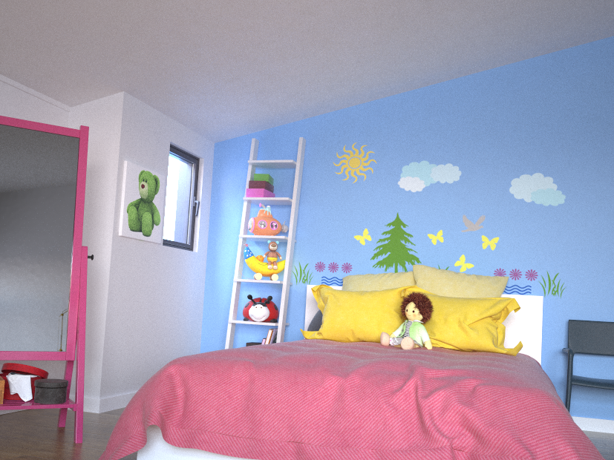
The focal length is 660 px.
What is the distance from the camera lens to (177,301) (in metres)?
4.48

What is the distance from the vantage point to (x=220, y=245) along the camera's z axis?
4878 mm

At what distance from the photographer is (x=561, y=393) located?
13.3 feet

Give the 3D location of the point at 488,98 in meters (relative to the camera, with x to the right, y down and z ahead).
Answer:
(1.21, -0.88, 4.42)

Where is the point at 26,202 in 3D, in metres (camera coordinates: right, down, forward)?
(-1.30, -0.13, 3.06)

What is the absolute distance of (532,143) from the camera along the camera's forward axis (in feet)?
14.1

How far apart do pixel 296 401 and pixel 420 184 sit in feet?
8.12

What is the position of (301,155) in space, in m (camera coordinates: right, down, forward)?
(-0.04, -0.53, 4.68)

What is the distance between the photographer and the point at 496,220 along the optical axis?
4302 mm

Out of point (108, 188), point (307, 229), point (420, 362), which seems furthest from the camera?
point (307, 229)

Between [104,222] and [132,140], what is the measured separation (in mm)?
531

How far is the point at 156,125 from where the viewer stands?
13.8ft

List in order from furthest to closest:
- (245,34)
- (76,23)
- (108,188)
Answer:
(108,188), (245,34), (76,23)

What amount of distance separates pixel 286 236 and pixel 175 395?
2355 mm

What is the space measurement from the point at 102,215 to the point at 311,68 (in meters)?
1.50

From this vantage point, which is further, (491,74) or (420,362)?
(491,74)

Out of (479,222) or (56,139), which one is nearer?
(56,139)

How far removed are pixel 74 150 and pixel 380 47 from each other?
1799 mm

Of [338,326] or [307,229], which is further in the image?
[307,229]

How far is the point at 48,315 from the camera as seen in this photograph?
9.95 ft

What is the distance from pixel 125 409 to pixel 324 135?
2728 mm

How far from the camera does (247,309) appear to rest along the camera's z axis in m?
4.43

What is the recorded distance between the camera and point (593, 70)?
167 inches
